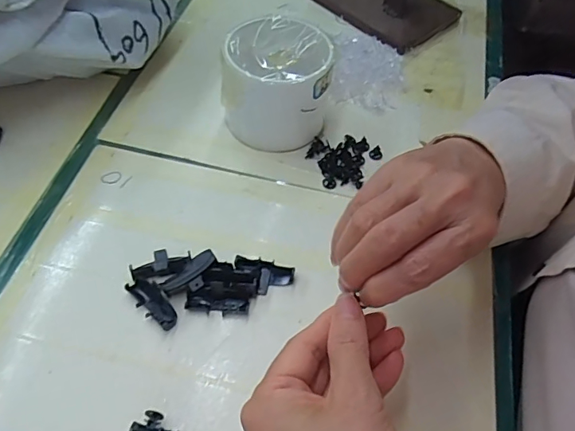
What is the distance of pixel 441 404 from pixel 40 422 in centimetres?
23.5

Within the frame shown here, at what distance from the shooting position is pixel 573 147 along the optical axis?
0.325 metres

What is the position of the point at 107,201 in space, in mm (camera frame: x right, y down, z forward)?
(-138, -11, 360)

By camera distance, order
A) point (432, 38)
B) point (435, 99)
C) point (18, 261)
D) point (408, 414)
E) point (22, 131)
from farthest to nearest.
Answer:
point (432, 38) → point (435, 99) → point (22, 131) → point (18, 261) → point (408, 414)

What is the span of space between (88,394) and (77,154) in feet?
0.645

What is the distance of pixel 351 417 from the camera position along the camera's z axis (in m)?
0.200

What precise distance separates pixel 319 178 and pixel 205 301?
13.9 centimetres

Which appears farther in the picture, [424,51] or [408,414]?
[424,51]

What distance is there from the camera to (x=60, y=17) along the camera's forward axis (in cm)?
35.1

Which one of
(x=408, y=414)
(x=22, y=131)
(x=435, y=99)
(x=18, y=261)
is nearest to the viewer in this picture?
(x=408, y=414)

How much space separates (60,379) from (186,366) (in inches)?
2.99

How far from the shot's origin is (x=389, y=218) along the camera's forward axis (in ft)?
0.773

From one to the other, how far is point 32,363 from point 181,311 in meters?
0.093

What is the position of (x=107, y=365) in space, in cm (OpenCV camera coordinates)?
(-11.1, 9.2, 29.0)

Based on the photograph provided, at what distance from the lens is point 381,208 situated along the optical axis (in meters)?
0.242

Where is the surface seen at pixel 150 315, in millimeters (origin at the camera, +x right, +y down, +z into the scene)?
(-89, 65, 306)

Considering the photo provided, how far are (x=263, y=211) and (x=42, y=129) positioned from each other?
0.674ft

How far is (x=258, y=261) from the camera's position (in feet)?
1.072

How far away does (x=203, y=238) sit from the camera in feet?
1.136

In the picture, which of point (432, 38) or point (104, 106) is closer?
point (104, 106)

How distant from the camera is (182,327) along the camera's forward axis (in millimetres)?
305

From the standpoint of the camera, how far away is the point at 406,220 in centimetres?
23.0

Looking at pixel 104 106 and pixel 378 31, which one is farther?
pixel 378 31
